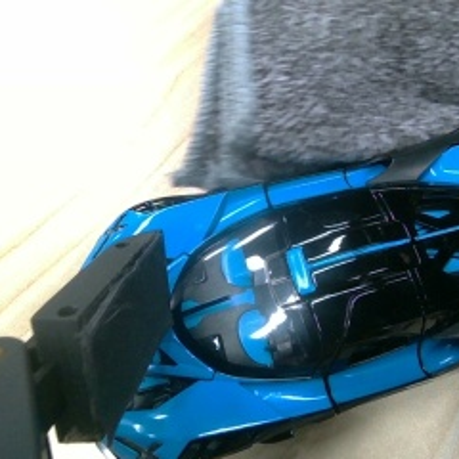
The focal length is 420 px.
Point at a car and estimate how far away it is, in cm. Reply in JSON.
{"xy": [322, 262], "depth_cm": 9.8}
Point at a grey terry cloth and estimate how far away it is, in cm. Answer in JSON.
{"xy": [345, 79], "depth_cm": 12.8}
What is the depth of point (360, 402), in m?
0.098
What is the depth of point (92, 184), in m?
0.142
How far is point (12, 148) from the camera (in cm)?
14.6
